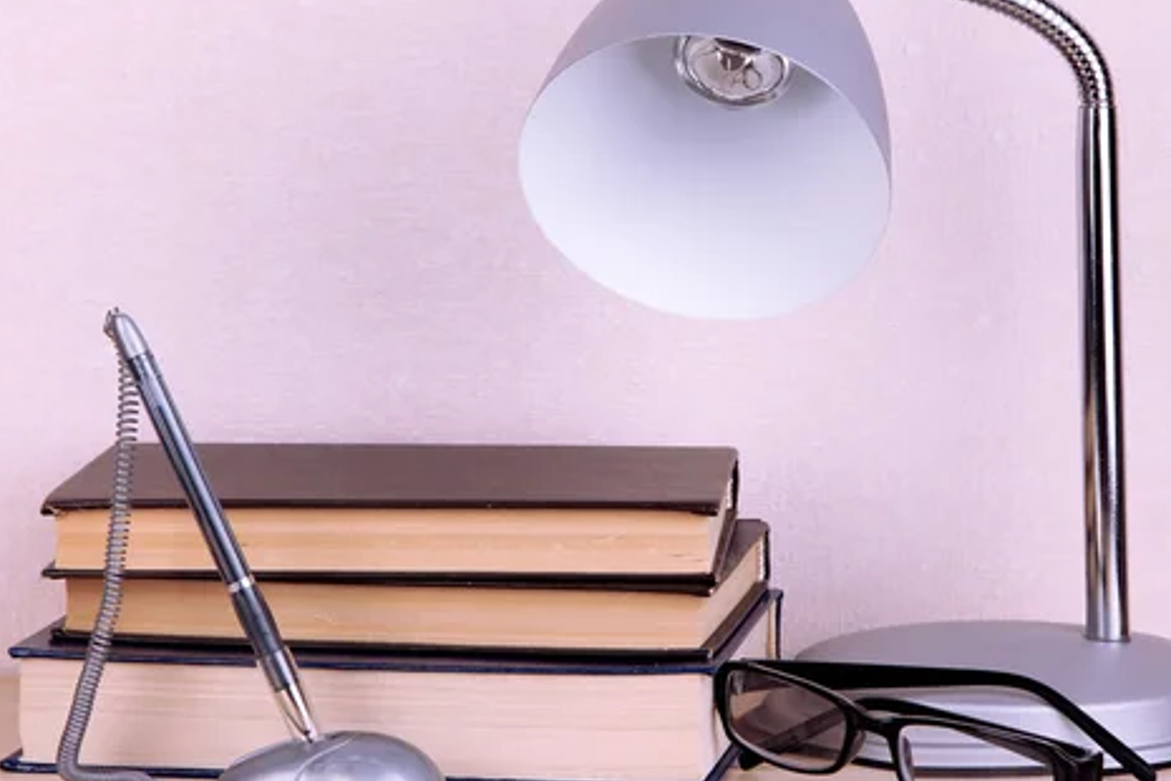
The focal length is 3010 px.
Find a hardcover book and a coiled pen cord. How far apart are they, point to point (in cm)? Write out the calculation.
Hardcover book: pixel (409, 704), depth ≈ 97.5 cm
Coiled pen cord: pixel (107, 636), depth ≈ 98.3 cm
Difference in the image plane ≈ 10.1 cm
Depth difference = 98.3 − 97.5 = 0.8 cm
Straight-line distance = √(difference in the image plane² + depth difference²) = √(10.1² + 0.8²) = 10.1 cm
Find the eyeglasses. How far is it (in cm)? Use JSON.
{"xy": [917, 736], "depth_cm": 96.1}
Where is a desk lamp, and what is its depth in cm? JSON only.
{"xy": [799, 205], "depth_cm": 97.0}
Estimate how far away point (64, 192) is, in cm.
115.7
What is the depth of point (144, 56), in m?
1.15
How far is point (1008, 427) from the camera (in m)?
1.15
